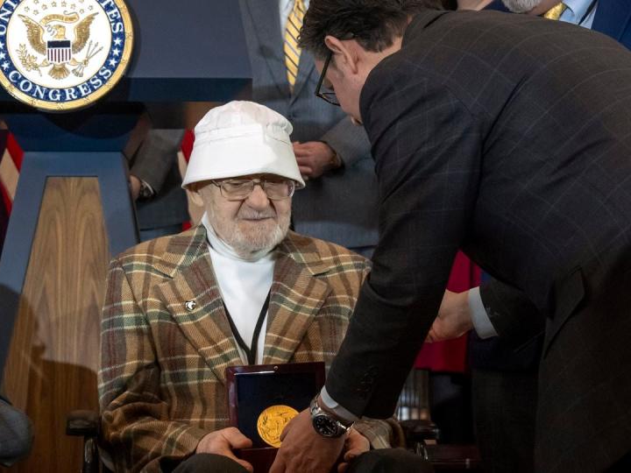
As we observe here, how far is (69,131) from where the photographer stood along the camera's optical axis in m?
2.94

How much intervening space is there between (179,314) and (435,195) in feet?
3.59

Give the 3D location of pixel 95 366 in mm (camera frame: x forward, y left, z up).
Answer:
(2906, 567, -335)

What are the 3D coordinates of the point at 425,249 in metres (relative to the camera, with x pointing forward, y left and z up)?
(1.74, -0.17, -0.02)

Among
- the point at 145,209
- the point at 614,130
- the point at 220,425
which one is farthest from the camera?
the point at 145,209

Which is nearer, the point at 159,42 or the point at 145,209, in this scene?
the point at 159,42

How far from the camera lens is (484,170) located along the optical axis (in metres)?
1.71

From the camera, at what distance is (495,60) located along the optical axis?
1706 mm

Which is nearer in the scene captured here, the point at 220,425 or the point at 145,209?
the point at 220,425

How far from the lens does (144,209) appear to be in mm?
3701

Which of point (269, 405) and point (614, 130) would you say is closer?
point (614, 130)

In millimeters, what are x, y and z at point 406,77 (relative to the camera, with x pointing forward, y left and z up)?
(1721, -139, 245)

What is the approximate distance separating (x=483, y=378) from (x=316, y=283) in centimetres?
51

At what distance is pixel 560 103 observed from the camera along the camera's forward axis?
1.66 metres

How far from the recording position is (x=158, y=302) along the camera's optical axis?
8.73 ft

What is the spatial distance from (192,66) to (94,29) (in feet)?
0.84

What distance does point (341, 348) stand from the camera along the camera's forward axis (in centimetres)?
190

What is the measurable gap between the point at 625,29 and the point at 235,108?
38.3 inches

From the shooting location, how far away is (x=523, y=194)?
5.45 ft

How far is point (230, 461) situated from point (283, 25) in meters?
1.54

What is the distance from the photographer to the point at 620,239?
1.56m

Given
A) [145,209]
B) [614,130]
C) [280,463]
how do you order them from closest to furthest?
[614,130]
[280,463]
[145,209]

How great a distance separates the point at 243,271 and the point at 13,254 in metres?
0.62
